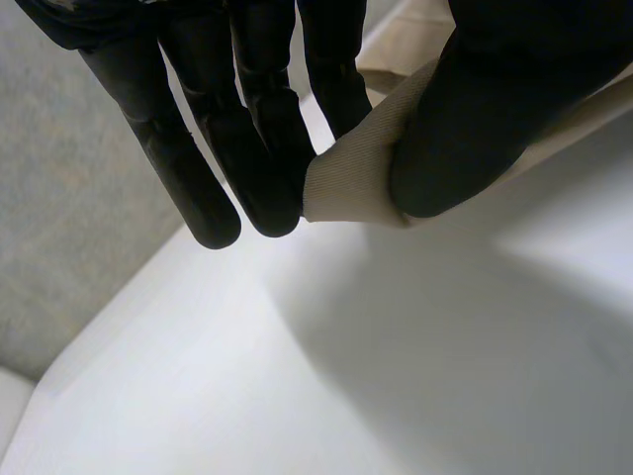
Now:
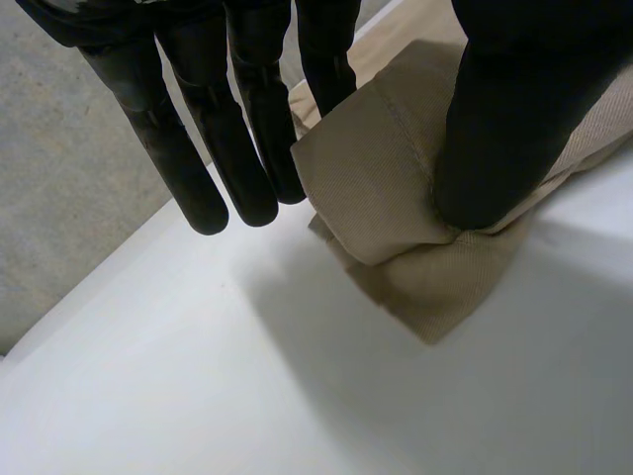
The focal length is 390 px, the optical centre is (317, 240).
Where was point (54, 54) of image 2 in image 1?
[65, 87]
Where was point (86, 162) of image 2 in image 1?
[103, 191]
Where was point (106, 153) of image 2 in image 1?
[121, 181]
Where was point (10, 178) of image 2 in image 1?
[31, 212]
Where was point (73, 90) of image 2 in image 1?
[86, 121]
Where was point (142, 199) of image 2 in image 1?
[160, 223]
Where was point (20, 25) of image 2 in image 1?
[31, 61]
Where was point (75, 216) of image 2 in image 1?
[95, 244]
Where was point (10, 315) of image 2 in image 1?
[39, 344]
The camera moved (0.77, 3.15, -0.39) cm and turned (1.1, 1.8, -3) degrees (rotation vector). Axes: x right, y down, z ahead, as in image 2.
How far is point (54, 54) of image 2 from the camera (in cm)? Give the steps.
Same point in image 1: (65, 87)
Lens distortion: small
With the camera's turn undone = (65, 87) rotated by (-1.1, -1.8, 3) degrees = (58, 79)
Parallax in y = 79 - 54 = 25 px
Pixels from centre = 79 - 240 = -161 px
Depth = (focal length * move down - pixels from centre * move ahead) / parallax = (390 * 3.15 - (-161) * (-0.39)) / 25 = (1228.5 - 62.79) / 25 = 1165.71 / 25 = 46.6 cm
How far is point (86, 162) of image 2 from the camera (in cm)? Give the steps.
Same point in image 1: (103, 191)
Lens distortion: small
With the camera's turn undone = (103, 191) rotated by (-1.1, -1.8, 3) degrees = (90, 186)
Parallax in y = 186 - 162 = 24 px
Pixels from centre = 186 - 240 = -54 px
Depth = (focal length * move down - pixels from centre * move ahead) / parallax = (390 * 3.15 - (-54) * (-0.39)) / 24 = (1228.5 - 21.06) / 24 = 1207.44 / 24 = 50.3 cm
